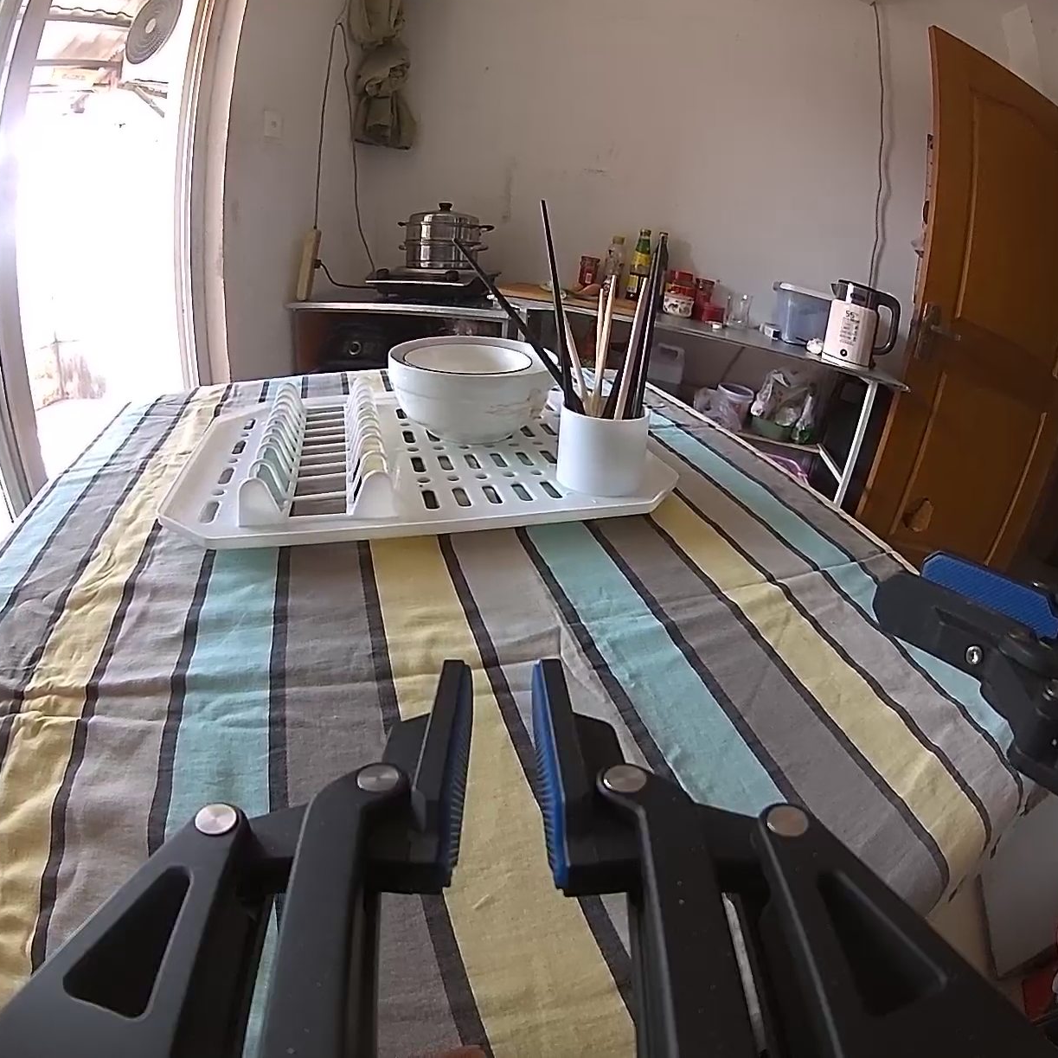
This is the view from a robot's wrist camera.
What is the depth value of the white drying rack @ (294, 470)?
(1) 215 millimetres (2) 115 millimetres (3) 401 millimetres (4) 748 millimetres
(3)
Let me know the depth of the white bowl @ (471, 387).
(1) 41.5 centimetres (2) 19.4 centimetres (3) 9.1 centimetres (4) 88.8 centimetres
(1)
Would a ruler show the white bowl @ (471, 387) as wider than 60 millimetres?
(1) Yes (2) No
(1)
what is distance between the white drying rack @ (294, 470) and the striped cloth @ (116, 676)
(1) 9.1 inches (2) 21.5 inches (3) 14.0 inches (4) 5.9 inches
(1)
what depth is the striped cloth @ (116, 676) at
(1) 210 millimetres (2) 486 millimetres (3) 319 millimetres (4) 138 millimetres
(1)
